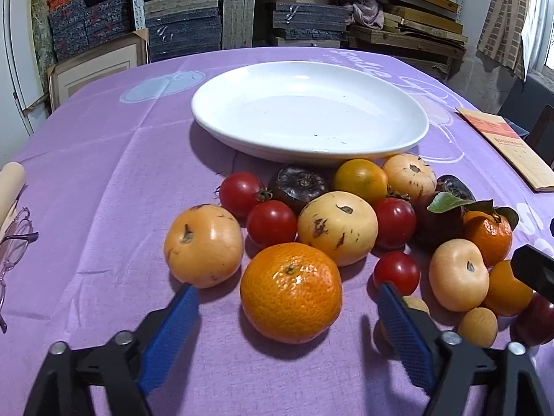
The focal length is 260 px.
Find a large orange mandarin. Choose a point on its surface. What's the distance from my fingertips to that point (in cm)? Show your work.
Where the fingertips would meet: at (288, 283), depth ≈ 13.1 cm
Large orange mandarin: at (290, 284), depth ≈ 10.1 cm
Forward = object depth − fingertip depth = 10.1 − 13.1 = -3.0 cm
Right of the fingertips ≈ 0.1 cm
Down from the fingertips ≈ -0.7 cm
Straight-line distance = √(forward² + right² + down²) = √((-3.0)² + 0.1² + (-0.7)²) = 3.1 cm
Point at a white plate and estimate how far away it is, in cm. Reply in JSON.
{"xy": [304, 112], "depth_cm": 27.8}
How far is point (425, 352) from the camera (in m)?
0.063
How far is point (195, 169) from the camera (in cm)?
21.3
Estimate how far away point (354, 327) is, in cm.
12.7
